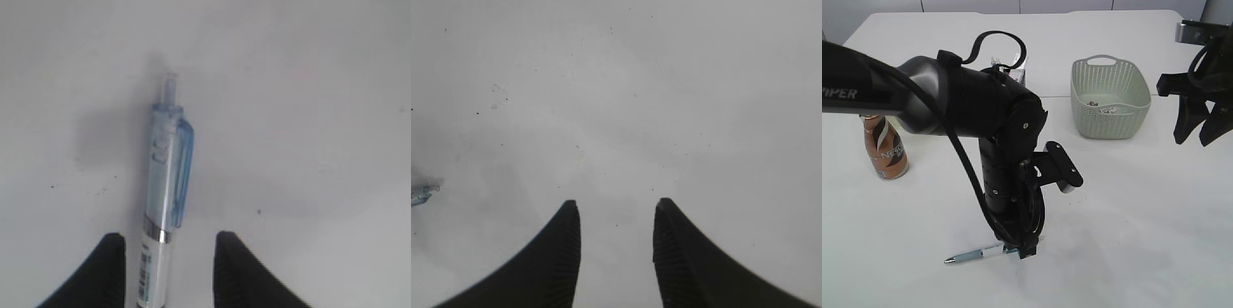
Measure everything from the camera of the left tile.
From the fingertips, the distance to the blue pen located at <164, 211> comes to 29 millimeters.
